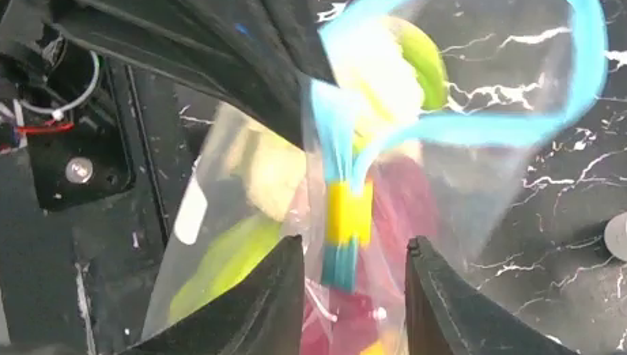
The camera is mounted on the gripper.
1. Which is closest to the camera between the spot at (540, 324) and the spot at (316, 259)?
(A) the spot at (540, 324)
(B) the spot at (316, 259)
(B)
2. What distance is the spot at (567, 340) from the camera at?
(A) 6 in
(B) 16 in
(C) 24 in
(D) 10 in
(B)
3. Distance between the spot at (561, 267) and the spot at (335, 276) please
(A) 13 in
(B) 26 in
(A)
4. Report the depth value at the spot at (3, 121).
(A) 18 in
(B) 38 in
(A)
5. What's the camera's distance to the spot at (335, 276)?
(A) 11 in
(B) 6 in
(C) 3 in
(B)
